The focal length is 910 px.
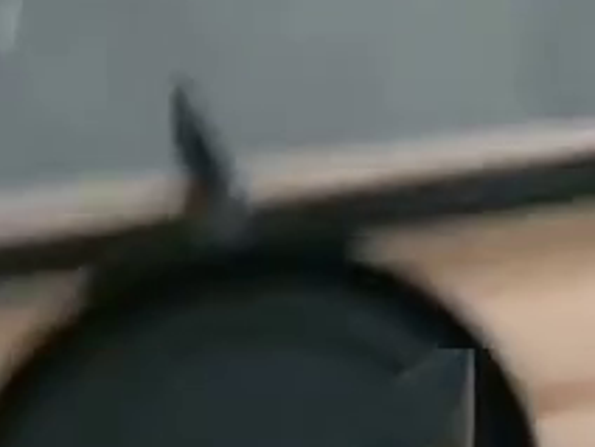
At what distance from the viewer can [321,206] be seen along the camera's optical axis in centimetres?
39.3

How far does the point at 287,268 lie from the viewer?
0.379m

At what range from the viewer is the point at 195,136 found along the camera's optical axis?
0.387 m

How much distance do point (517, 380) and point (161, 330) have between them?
14.1 centimetres

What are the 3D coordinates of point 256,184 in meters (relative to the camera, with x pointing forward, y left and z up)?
(0.400, 0.015, 0.017)

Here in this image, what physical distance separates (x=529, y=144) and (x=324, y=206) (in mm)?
101

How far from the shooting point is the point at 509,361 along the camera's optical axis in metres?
0.367

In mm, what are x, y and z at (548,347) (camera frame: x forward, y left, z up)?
(370, -105, -52)

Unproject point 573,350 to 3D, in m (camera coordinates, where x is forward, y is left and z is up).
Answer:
(0.370, -0.116, -0.054)

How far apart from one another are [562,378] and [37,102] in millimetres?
1320

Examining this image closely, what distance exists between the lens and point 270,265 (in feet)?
1.243

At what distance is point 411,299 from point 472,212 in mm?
53

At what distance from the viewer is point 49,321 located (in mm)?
375

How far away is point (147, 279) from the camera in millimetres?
377

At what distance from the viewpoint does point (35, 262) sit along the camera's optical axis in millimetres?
380

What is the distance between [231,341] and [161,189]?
6.6cm

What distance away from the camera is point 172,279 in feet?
1.236
